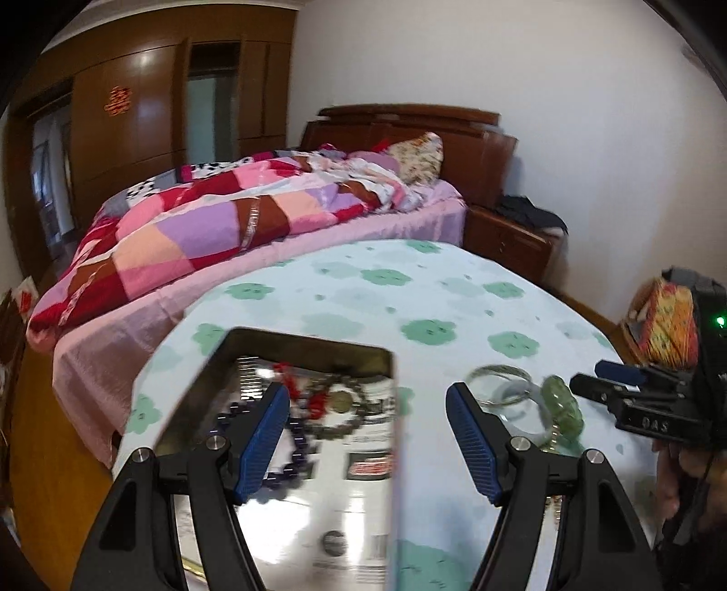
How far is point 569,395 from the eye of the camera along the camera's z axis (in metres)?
0.194

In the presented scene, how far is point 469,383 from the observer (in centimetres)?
25.5

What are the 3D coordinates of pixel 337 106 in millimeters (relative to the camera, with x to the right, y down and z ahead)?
(-279, -2018, 2169)

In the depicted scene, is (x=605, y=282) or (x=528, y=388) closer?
(x=528, y=388)

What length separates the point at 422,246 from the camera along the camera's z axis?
0.481 m

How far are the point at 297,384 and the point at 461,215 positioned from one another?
1435mm

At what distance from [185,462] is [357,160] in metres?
1.520

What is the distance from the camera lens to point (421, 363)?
0.276 meters

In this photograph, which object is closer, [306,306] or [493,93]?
[306,306]

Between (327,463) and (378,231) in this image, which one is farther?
(378,231)

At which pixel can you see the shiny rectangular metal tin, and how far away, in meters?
[313, 454], 0.185 meters

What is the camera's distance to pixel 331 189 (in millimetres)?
1066

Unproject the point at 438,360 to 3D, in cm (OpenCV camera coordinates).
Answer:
(7.4, 4.8, 28.0)

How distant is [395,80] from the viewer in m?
1.644

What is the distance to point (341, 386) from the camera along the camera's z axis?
0.242 meters

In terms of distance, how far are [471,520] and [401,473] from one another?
2.57 inches

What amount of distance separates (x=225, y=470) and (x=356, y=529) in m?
0.125

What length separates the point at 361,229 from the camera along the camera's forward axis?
101.1 centimetres
